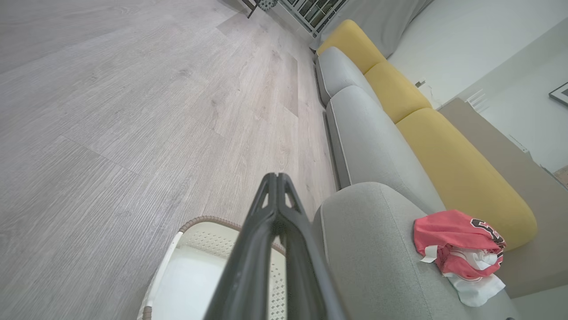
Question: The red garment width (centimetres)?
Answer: 19.6

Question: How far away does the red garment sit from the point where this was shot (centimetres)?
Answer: 51.1

